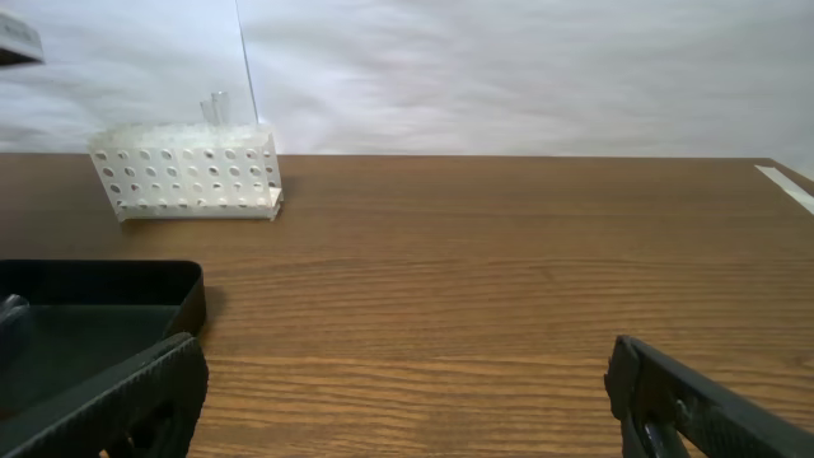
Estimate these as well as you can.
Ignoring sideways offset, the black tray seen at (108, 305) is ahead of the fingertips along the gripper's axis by 0.200 m.
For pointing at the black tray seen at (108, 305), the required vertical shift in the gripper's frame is down.
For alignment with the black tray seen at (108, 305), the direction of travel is left.
